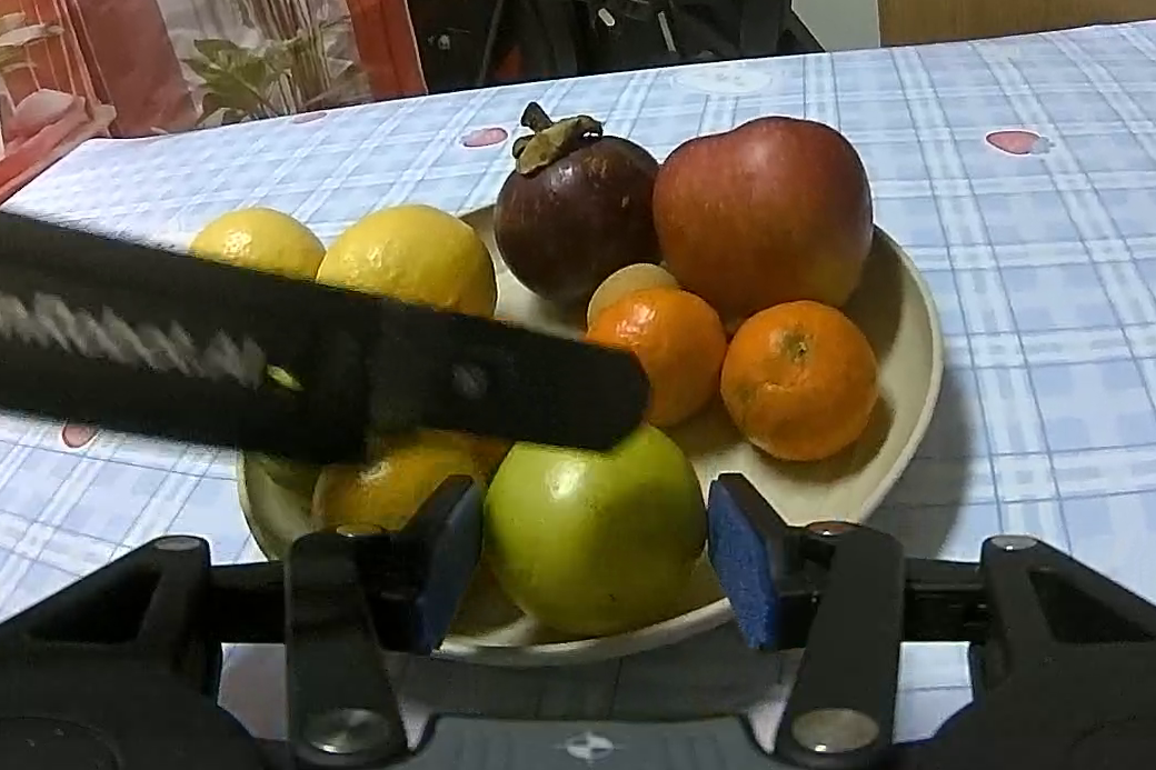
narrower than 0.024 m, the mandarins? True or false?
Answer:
false
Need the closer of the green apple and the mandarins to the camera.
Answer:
the green apple
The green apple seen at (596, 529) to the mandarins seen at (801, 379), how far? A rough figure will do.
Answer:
0.07 m
